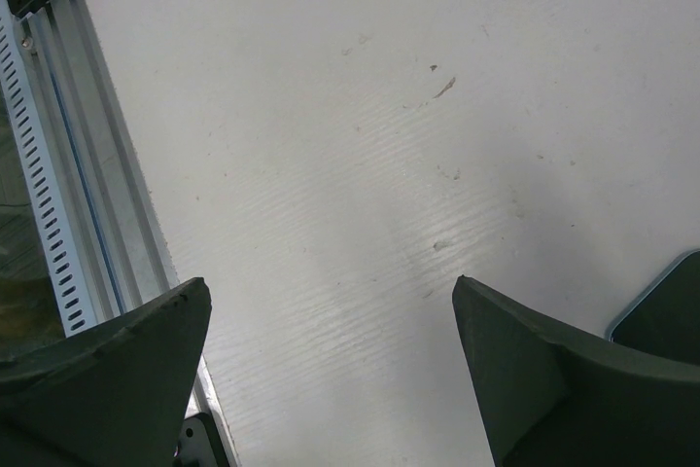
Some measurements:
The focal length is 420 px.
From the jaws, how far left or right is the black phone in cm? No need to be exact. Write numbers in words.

Eighteen centimetres to the right

